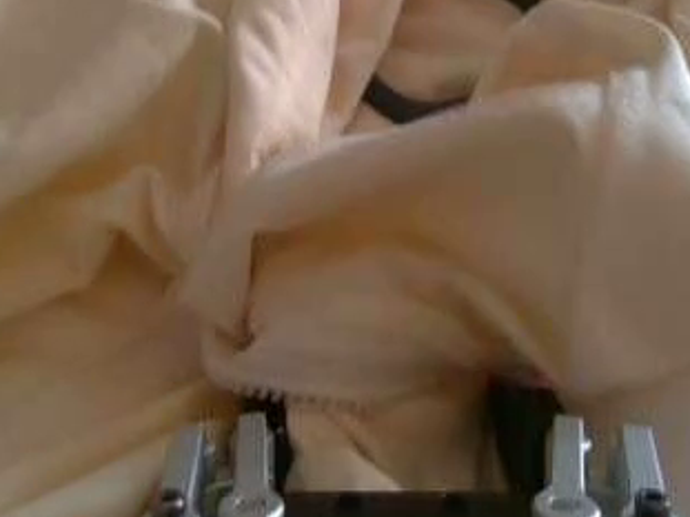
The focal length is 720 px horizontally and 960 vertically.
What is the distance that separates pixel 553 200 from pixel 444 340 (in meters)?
0.037

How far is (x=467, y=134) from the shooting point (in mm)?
172

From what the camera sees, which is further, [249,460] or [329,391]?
[329,391]

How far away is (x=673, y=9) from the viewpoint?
0.844 feet

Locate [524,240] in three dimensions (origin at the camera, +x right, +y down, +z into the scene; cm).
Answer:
(4.3, -0.3, 17.4)

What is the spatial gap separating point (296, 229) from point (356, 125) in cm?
7.0

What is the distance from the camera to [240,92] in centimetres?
20.4

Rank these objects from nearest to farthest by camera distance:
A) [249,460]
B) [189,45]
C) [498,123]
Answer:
[249,460] → [498,123] → [189,45]

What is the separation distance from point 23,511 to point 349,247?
0.089 metres

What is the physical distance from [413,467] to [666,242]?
7.4cm

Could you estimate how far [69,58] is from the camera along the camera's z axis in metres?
0.257

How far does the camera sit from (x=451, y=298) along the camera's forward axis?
18.0 cm

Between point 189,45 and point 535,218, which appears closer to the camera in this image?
point 535,218

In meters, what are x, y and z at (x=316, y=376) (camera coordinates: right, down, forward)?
(-0.007, 0.022, 0.183)

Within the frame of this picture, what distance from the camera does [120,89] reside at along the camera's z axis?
0.711 ft

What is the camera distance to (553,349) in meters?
0.177

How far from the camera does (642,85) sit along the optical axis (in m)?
0.176
